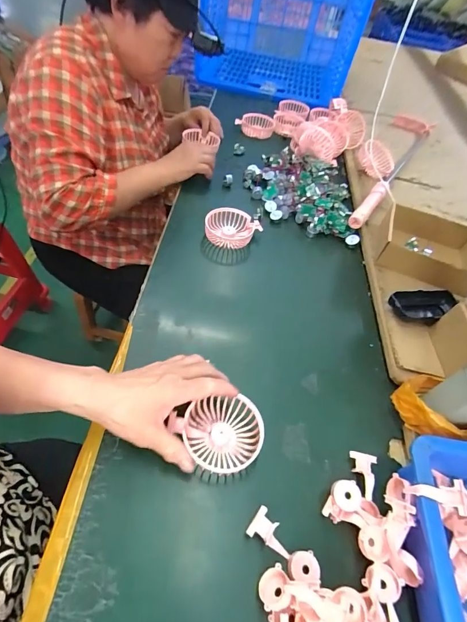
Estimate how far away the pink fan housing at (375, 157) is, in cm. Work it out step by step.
Endpoints: (361, 145), (389, 174)
Actual size ~ 9.4 cm
Size in pixels = sqrt((389 - 361)**2 + (174 - 145)**2) = 40 px
Focal length ~ 350 px
Distance from the camera = focal length * actual size / size in pixels = 350 * 9.4 / 40 = 82.2 cm
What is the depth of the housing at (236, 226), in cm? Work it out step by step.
Endpoints: (204, 228), (262, 228)
Actual size ~ 10.7 cm
Size in pixels = 262 - 204 = 58 px
Distance from the camera = focal length * actual size / size in pixels = 350 * 10.7 / 58 = 64.6 cm
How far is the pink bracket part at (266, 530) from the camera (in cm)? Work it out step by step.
Endpoints: (252, 518), (319, 584)
Actual size ~ 9.1 cm
Size in pixels = sqrt((319 - 252)**2 + (584 - 518)**2) = 94 px
Distance from the camera = focal length * actual size / size in pixels = 350 * 9.1 / 94 = 33.9 cm
